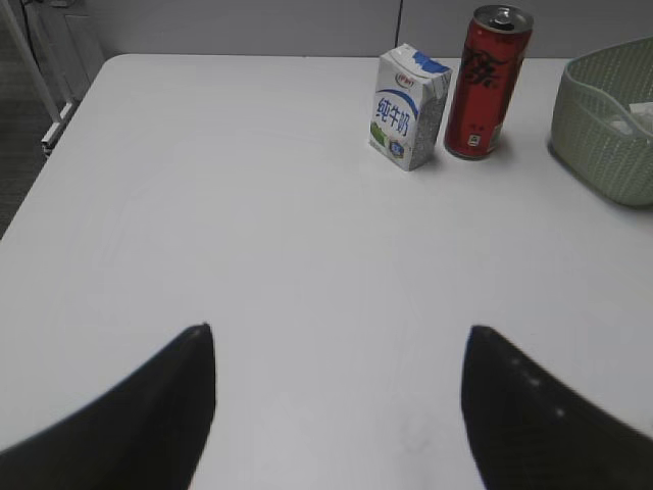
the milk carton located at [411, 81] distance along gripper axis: 14.2 inches.
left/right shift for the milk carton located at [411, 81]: Right: 2.8 inches.
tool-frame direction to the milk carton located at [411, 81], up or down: Up.
